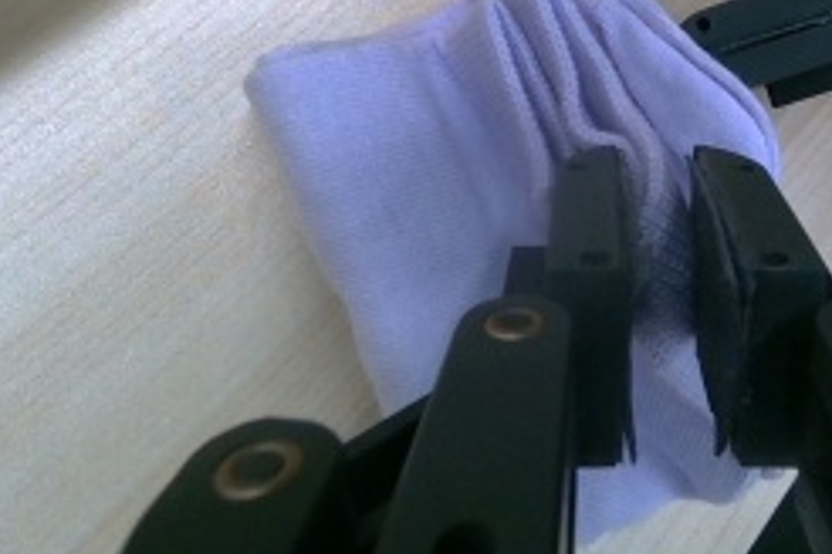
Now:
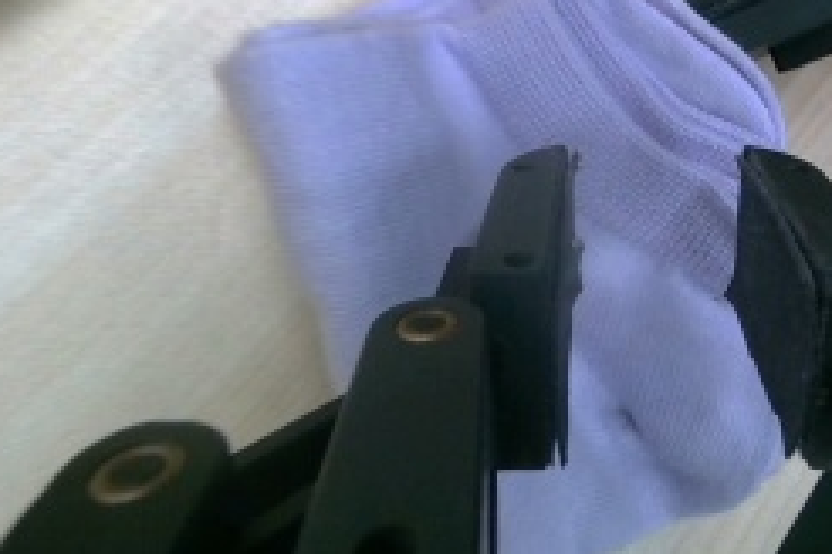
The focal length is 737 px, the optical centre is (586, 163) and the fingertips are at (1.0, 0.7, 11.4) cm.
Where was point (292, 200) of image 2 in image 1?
[309, 203]
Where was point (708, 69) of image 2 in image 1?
[709, 96]
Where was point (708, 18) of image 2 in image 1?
[711, 53]
